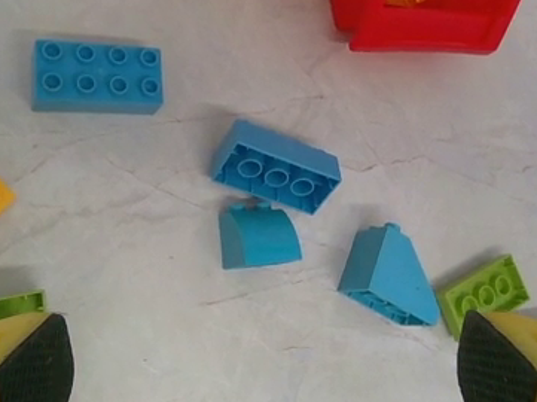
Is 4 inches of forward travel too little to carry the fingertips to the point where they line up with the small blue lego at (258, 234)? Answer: Yes
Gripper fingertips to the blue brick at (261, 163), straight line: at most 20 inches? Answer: Yes
